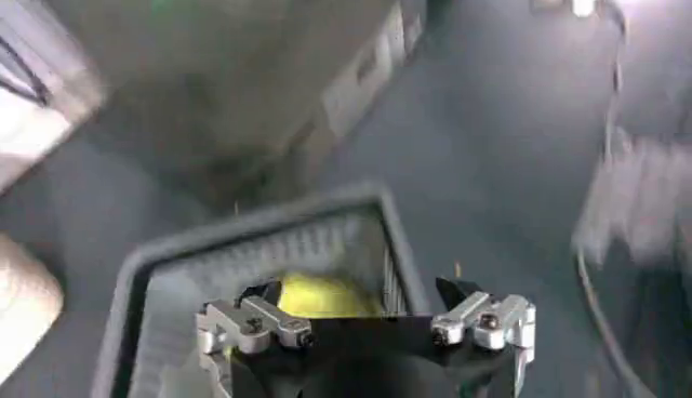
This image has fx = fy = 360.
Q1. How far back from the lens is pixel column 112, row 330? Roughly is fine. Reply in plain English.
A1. Approximately 329 mm.

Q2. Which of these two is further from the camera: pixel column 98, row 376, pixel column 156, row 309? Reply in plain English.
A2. Pixel column 156, row 309 is deeper.

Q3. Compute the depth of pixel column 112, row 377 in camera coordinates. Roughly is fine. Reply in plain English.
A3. About 307 mm from the camera.

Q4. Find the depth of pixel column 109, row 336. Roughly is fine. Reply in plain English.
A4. 326 mm or so.

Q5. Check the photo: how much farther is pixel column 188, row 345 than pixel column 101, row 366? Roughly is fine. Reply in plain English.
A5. Pixel column 188, row 345 is farther by 88 mm.

